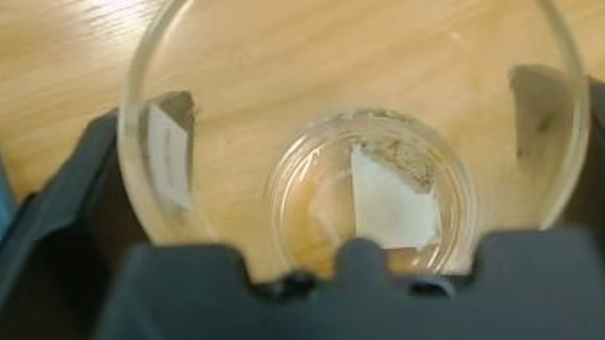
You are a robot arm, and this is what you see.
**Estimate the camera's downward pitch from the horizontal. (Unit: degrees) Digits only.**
69

